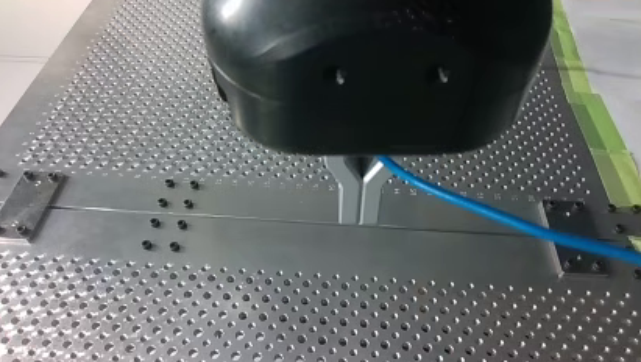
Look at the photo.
nearest pick (the surface at <434, 209>, the surface at <66, 91>) = the surface at <434, 209>
measured depth of the surface at <120, 198> = 0.562 m
the surface at <591, 80> camera depth = 0.728 m
farther one between the surface at <565, 130> and the surface at <120, 19> = the surface at <120, 19>
range to the surface at <167, 83> = 0.709 m
the surface at <120, 19> distance from the surface at <565, 130> = 0.727 m
